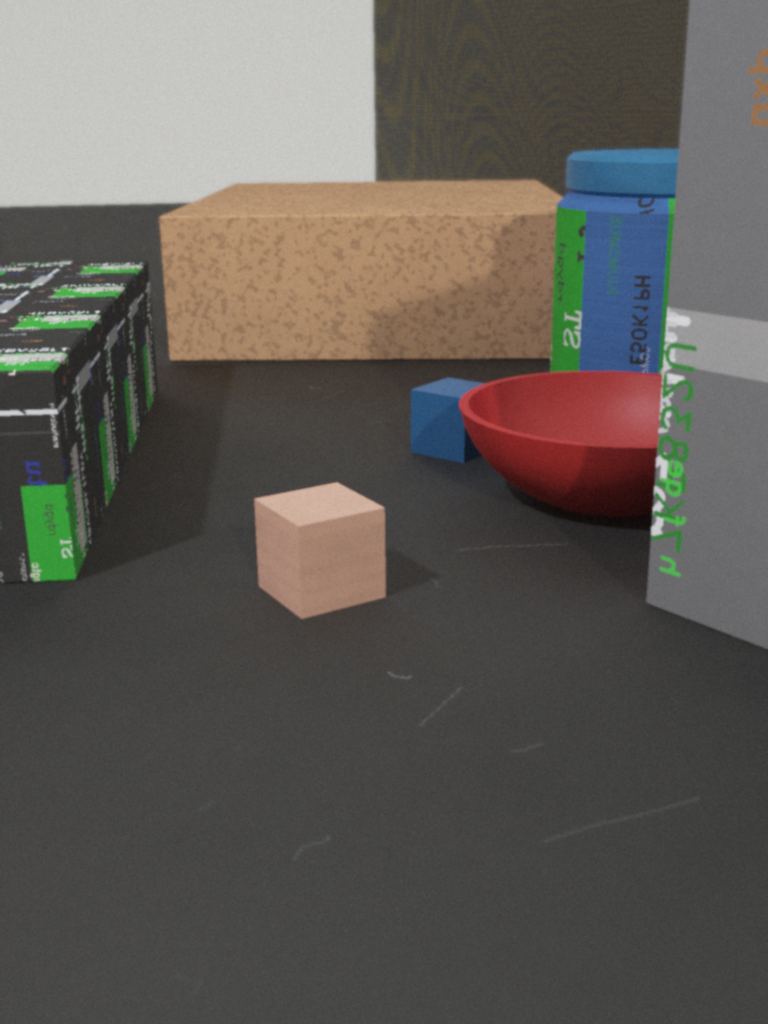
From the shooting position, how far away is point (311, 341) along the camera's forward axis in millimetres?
578

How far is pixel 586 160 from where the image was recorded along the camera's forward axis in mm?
443

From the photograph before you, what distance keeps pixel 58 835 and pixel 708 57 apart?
0.679 feet

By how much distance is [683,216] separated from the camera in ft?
0.860

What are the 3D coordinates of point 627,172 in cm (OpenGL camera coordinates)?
(9.1, 12.7, -42.9)

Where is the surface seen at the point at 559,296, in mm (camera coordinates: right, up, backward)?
(72, 88, -469)

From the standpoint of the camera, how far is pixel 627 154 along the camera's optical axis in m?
0.447

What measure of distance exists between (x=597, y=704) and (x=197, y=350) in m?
0.382

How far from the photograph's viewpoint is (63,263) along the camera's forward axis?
0.497 meters

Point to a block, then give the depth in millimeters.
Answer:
[320, 548], 288 millimeters

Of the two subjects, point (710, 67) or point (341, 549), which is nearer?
point (710, 67)

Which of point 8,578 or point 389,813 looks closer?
point 389,813

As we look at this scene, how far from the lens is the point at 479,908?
18.6 cm

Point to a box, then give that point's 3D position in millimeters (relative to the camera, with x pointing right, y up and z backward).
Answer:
(362, 271), at (-11, 119, -566)

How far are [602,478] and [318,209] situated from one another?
309 millimetres

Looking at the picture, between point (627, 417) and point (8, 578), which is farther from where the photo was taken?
point (627, 417)

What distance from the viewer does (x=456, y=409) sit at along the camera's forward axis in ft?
1.349

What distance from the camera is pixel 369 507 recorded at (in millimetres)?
296

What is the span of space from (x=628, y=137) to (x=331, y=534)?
4.529 metres
